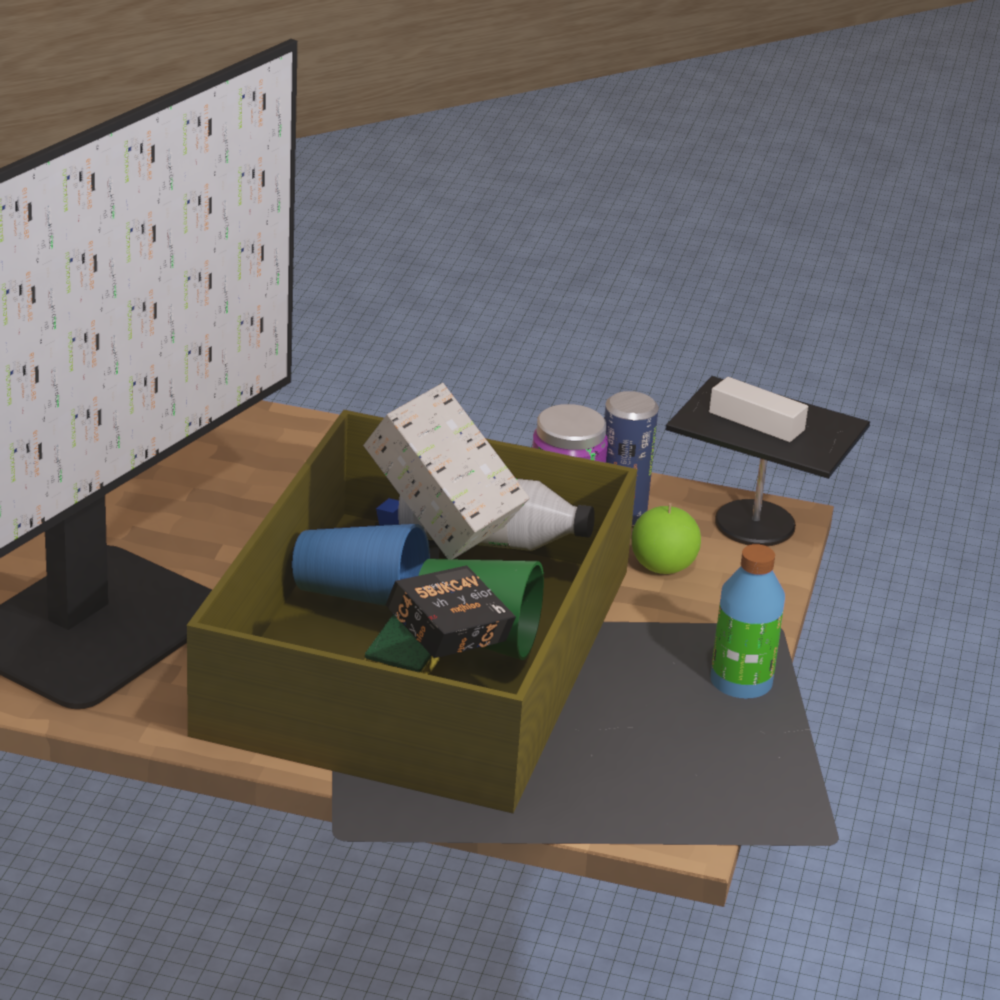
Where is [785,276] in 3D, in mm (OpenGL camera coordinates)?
(519, 406, -4558)

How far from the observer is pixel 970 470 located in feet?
13.154

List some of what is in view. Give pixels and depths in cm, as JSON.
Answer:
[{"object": "cup", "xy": [359, 560], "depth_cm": 232.4}, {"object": "block", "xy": [758, 409], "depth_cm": 247.6}]

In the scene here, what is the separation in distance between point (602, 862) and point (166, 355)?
0.610 m

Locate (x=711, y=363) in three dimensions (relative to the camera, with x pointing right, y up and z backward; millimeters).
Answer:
(359, 232, -4261)

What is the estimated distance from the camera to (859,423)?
2.513 metres

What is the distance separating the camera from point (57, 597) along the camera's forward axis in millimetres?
2312

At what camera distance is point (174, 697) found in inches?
89.07

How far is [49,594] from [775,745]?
0.680 metres

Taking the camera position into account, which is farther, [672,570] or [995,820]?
[995,820]

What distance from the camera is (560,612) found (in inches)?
86.67

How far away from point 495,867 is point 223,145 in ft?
3.894

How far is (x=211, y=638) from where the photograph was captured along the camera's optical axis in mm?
2150

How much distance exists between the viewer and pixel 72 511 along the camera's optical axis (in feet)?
7.380

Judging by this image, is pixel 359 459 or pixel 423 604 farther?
pixel 359 459

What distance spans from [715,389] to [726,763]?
0.436 m

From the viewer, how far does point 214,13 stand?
4703 mm

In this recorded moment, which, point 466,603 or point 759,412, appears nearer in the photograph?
point 466,603
